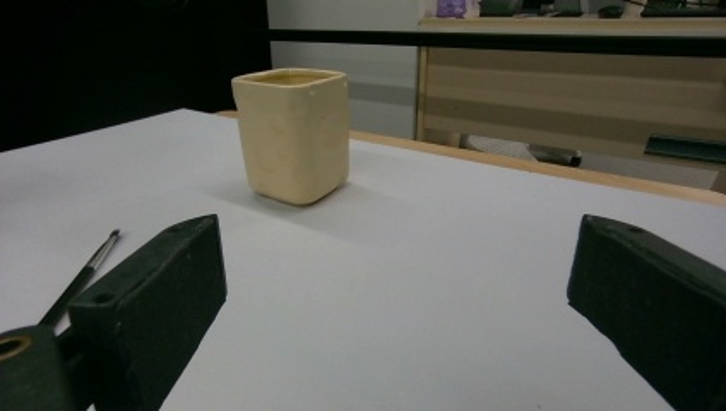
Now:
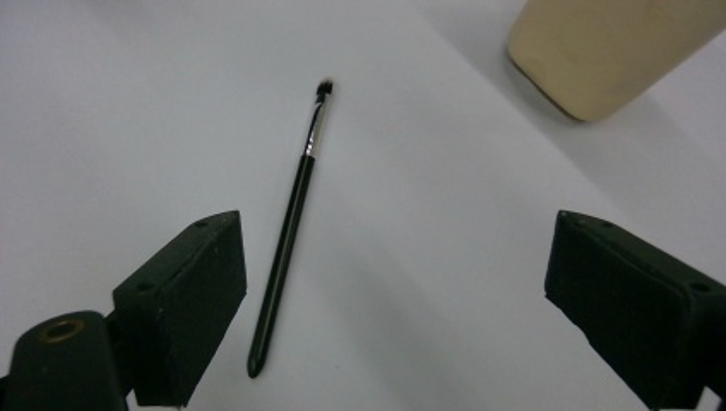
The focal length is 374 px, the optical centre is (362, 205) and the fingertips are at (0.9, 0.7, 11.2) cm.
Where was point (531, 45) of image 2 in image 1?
[254, 176]
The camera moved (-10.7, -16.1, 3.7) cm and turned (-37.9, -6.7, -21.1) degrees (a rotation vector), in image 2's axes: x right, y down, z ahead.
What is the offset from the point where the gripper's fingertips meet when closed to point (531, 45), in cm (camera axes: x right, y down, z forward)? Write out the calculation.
Match in image 1: (254, 176)
Lens distortion: small
Without the rotation = (254, 176) rotated by (37.9, 6.7, 21.1) degrees = (350, -173)
Disparity in y = -173 - 45 = -218 px
Pixels from centre = -173 - 205 = -378 px
Depth = (focal length · move down - pixels from centre · move ahead) / disparity = (374 · (-16.1) - (-378) · 3.7) / (-218) = (-6021.4 - (-1398.6)) / (-218) = -4622.8 / (-218) = 21.2 cm
Right of the camera ≈ 9.7 cm
Down from the camera ≈ -9.2 cm
From the fingertips = (right, down, depth) - fingertips = (9.7, -9.2, 21.2) - (0.9, 0.7, 11.2) = (8.8, -9.9, 10.0) cm
Is that point where the fingertips would close? no
